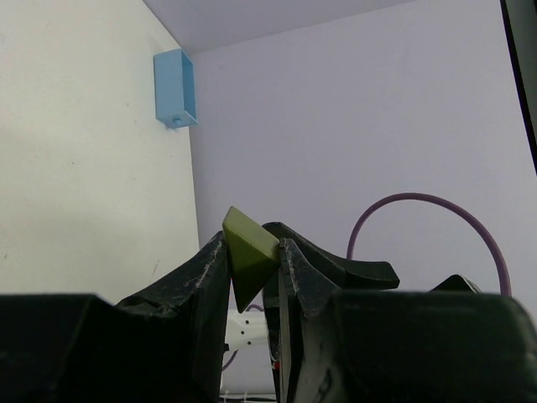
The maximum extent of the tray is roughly 17.8 cm.
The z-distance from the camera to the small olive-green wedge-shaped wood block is 13.1 cm.
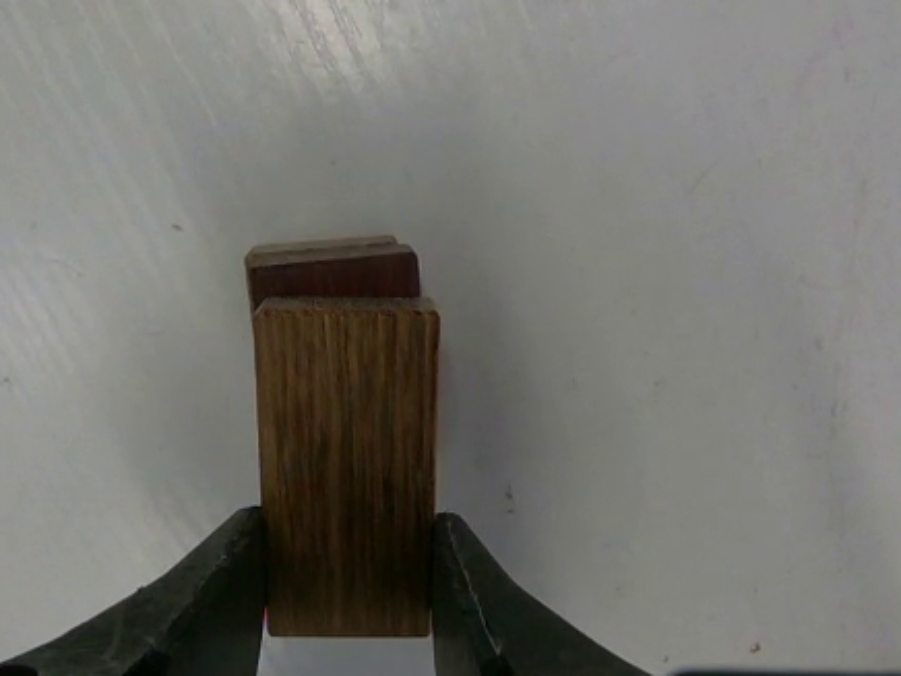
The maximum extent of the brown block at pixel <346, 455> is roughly 5.8 cm.
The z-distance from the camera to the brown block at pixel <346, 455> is 13.3 cm.
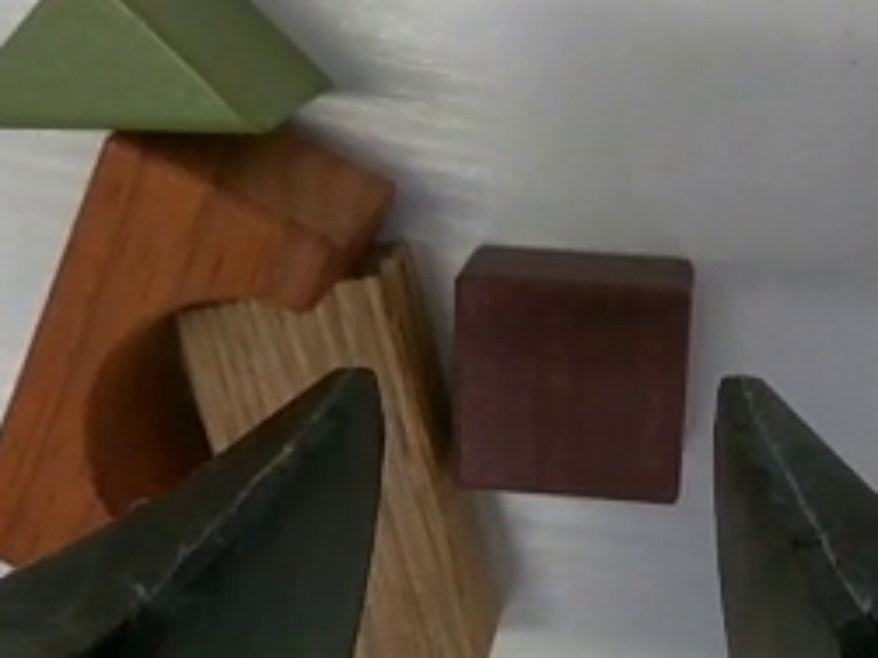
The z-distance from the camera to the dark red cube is 17.5 cm.
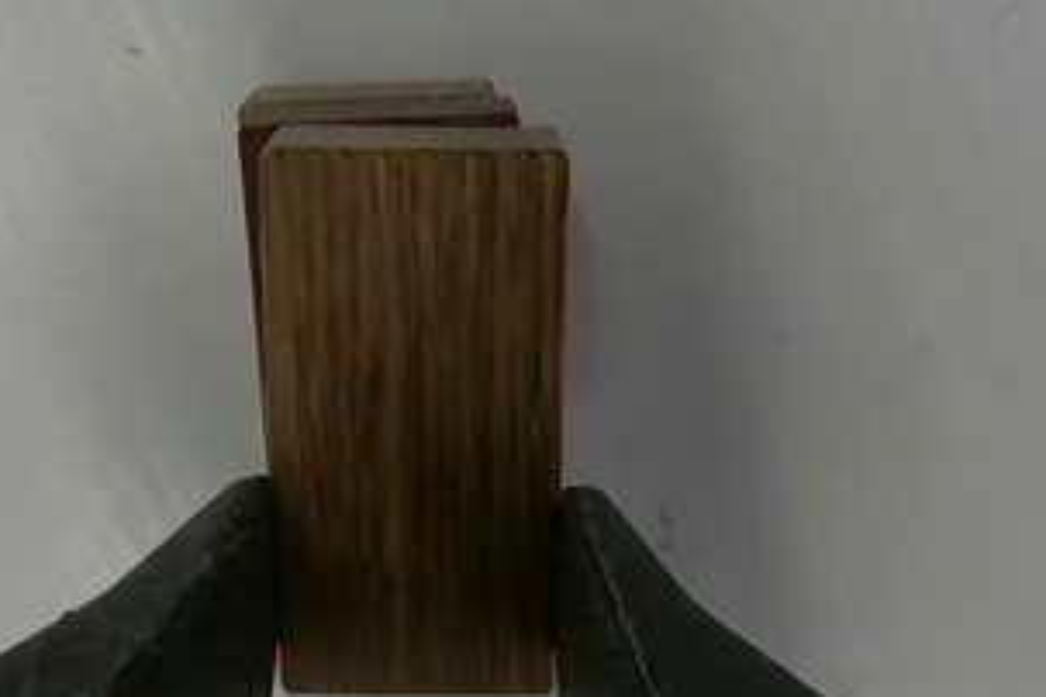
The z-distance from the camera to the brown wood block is 13.3 cm.
